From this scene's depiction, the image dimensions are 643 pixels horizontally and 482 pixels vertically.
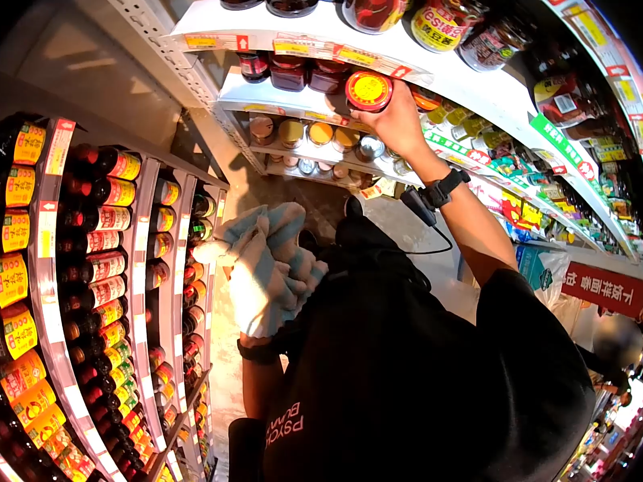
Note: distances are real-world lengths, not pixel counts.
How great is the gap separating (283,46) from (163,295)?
0.949 meters

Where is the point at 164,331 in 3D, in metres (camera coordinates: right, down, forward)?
(-0.657, 0.373, 0.834)

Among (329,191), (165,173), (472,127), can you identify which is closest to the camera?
(472,127)

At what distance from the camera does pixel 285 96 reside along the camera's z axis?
0.458 m

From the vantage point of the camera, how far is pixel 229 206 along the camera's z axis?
1307 mm

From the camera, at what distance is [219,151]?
1.310 meters

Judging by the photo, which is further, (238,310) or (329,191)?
(329,191)

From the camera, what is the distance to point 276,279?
1.092 ft

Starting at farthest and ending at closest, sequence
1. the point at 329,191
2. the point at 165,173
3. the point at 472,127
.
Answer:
the point at 329,191, the point at 165,173, the point at 472,127

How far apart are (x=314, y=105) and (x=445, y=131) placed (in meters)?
0.303

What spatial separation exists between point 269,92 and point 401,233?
1201mm

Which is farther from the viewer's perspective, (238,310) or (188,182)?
(188,182)

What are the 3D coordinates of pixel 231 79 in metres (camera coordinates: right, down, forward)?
(-0.193, -0.364, 0.438)

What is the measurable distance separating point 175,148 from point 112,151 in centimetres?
100.6

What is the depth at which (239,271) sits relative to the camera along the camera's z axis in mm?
315

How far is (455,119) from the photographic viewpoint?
17.09 inches

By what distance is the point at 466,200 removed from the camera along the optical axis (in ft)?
1.008

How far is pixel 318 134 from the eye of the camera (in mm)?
739

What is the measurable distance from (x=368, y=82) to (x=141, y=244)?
0.659 meters

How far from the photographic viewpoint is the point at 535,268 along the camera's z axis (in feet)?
3.801

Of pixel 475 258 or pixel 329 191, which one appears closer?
pixel 475 258

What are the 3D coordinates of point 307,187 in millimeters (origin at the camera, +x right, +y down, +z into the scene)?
(-75, -286, 1312)

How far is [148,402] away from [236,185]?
3.789ft
